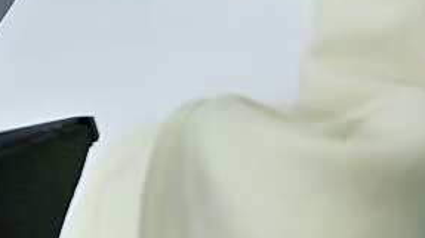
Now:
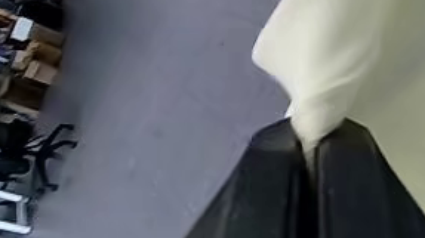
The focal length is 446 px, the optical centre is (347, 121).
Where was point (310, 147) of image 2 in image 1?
moved
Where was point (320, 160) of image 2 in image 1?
moved
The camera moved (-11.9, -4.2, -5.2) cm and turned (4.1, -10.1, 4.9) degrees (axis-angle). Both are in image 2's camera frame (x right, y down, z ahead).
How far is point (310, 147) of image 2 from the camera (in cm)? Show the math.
In image 1: it moved, so can't triangulate
Depth by eye: about 7.4 cm
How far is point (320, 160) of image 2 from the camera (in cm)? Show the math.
In image 1: it moved, so can't triangulate
Depth by eye: about 7.3 cm
